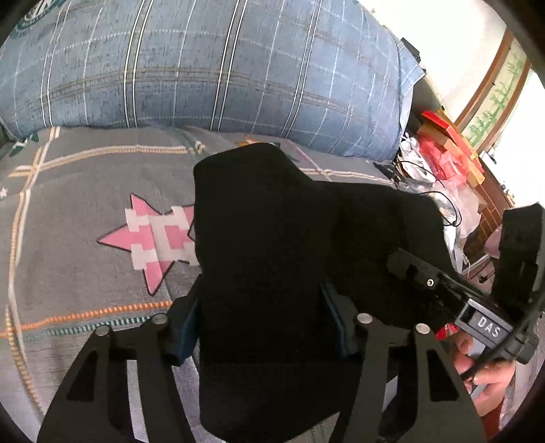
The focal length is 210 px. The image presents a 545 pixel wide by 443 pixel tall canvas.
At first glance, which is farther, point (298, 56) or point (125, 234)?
point (298, 56)

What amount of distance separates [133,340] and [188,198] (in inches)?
6.23

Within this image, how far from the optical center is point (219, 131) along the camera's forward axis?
357mm

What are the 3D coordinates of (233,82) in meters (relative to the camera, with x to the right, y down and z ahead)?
(-0.049, -0.238, 0.300)

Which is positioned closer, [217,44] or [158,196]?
[158,196]

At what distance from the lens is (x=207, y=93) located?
29.5 cm

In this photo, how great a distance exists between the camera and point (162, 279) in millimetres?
142

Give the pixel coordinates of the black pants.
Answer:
(272, 218)

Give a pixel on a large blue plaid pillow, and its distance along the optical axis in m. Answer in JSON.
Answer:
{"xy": [211, 64], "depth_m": 0.263}

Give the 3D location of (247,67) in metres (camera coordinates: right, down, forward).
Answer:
(-0.025, -0.268, 0.291)

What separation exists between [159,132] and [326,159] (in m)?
0.329

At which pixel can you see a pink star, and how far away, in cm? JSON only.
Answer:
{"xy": [153, 238], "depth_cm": 15.9}

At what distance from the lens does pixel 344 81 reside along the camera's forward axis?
37.8 centimetres

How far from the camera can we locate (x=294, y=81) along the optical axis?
342 millimetres

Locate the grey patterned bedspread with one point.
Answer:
(68, 245)

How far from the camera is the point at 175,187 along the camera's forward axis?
0.675 ft

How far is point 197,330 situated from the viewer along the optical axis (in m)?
0.085

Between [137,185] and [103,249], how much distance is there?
8.1 cm

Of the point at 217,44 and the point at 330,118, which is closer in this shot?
the point at 217,44

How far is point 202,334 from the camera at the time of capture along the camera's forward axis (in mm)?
86

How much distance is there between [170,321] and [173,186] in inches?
6.36
